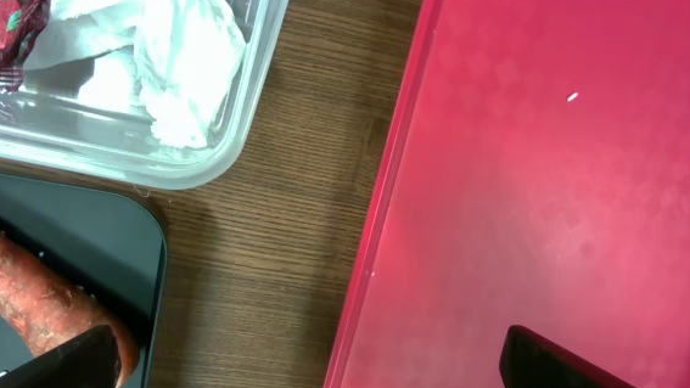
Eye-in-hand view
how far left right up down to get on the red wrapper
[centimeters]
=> Approximately 11.2 centimetres to the left and 7.4 centimetres up.
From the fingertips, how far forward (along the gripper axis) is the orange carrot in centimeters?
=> The orange carrot is 6.7 centimetres ahead.
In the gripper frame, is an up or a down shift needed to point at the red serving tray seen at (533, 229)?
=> In the gripper frame, the vertical direction toward the red serving tray seen at (533, 229) is down.
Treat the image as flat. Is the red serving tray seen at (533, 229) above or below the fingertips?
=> In the image, the red serving tray seen at (533, 229) is above the fingertips.
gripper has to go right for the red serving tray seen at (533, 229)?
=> yep
